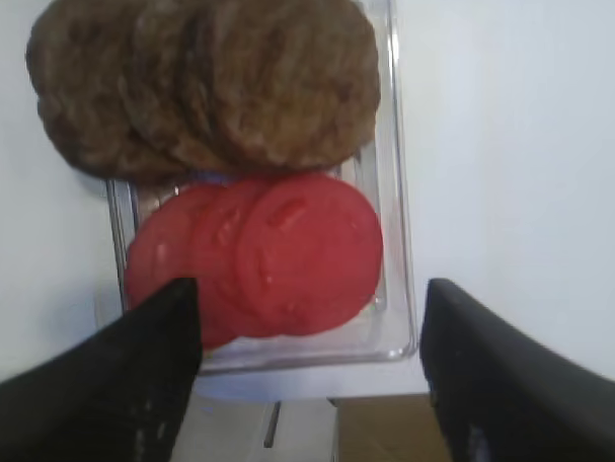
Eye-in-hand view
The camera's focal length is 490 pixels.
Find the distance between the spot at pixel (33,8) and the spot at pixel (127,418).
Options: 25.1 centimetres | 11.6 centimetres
25.1 centimetres
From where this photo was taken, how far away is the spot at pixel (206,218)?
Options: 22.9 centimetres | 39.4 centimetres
22.9 centimetres
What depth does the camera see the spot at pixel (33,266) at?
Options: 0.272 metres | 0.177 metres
0.272 metres
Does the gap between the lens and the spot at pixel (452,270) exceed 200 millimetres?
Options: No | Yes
Yes
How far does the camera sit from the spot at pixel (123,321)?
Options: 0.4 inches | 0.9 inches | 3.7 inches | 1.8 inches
3.7 inches
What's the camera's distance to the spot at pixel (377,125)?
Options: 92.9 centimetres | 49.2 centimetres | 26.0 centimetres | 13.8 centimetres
26.0 centimetres
